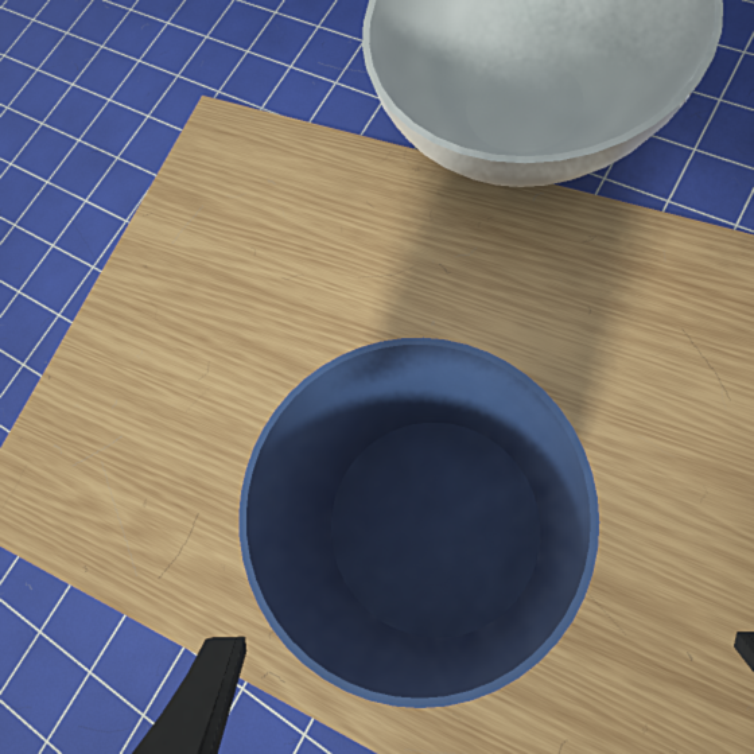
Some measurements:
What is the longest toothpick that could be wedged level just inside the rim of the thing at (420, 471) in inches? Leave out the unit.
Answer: 3.6
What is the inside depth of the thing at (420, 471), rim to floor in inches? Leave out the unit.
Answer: 3.4
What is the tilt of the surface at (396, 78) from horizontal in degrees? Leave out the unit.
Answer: 59
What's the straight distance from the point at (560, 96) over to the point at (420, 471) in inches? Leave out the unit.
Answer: 7.7
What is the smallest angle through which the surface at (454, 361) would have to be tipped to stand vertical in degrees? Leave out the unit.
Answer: 0
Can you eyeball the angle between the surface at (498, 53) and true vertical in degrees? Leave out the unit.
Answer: 80
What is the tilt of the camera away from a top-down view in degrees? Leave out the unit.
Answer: 20
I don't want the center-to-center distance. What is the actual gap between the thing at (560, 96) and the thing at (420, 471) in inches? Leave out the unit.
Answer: 3.5
